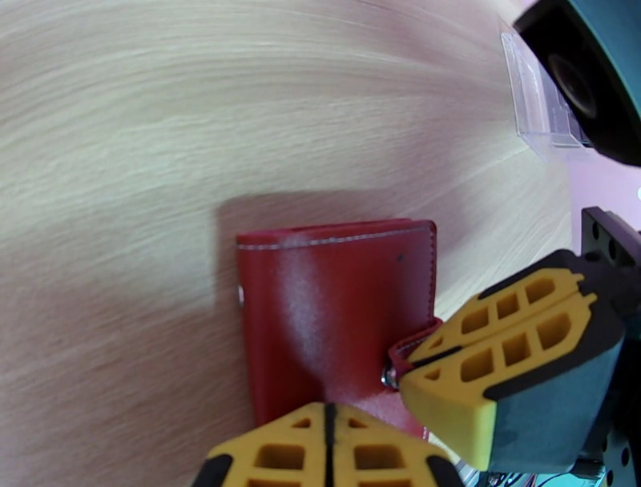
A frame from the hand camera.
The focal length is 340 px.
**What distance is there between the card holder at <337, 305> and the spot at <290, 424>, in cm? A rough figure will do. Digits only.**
4

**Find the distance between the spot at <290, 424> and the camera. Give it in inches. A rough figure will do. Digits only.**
3

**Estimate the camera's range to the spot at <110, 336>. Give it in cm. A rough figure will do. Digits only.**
7

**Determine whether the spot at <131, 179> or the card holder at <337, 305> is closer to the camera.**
spot at <131, 179>

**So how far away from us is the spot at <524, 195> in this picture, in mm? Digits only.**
232

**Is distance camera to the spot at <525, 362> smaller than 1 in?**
No.

